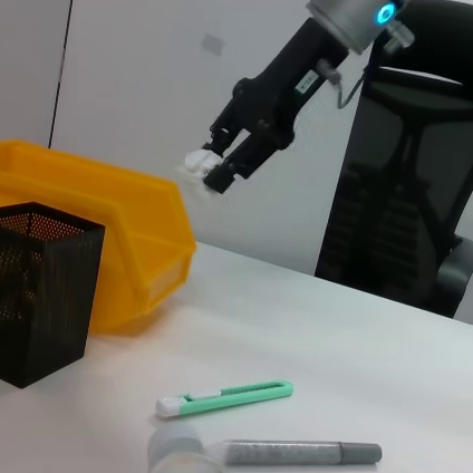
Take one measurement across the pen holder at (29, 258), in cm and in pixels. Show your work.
Real size ≈ 13.7 cm
Edges: (11, 382), (37, 203)
Size in the image = √((37 − 11)² + (382 − 203)²) = 181 px
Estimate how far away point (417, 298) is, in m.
1.661
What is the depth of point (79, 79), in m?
0.907
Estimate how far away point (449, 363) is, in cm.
68.3
